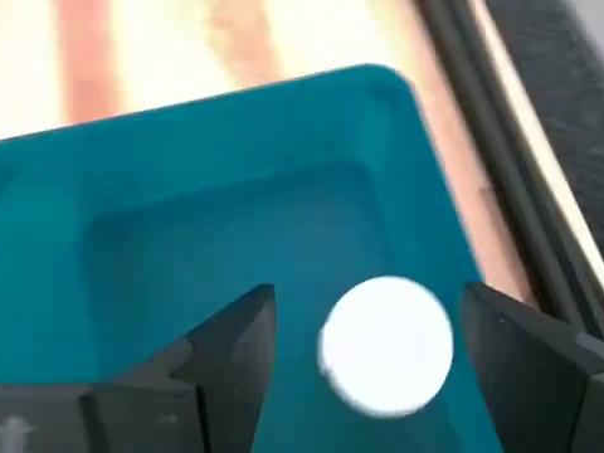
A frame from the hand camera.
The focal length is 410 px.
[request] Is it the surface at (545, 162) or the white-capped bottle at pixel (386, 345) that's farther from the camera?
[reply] surface at (545, 162)
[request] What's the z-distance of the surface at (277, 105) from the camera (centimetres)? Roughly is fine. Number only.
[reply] 18
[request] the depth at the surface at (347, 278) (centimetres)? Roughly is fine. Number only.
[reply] 21
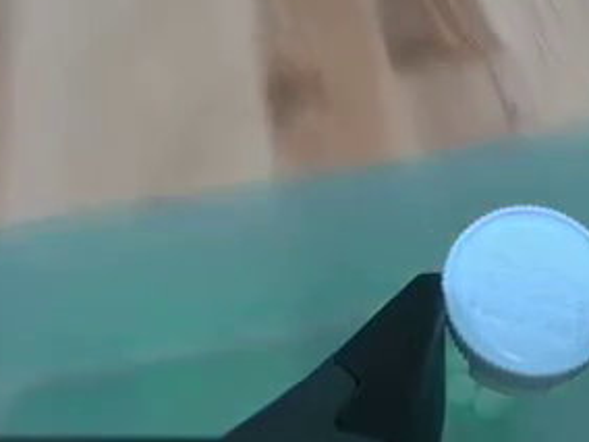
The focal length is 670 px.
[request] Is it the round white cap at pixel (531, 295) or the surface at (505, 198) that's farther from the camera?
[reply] surface at (505, 198)
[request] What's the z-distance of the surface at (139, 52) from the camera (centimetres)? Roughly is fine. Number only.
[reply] 27
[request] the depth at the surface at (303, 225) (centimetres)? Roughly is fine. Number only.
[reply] 22
